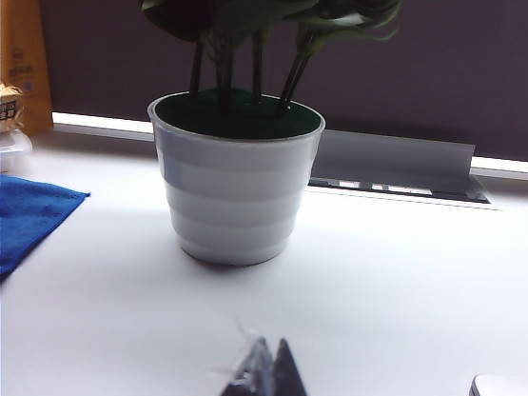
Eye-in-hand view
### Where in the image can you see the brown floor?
No brown floor in this image

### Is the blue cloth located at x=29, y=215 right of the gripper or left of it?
Left

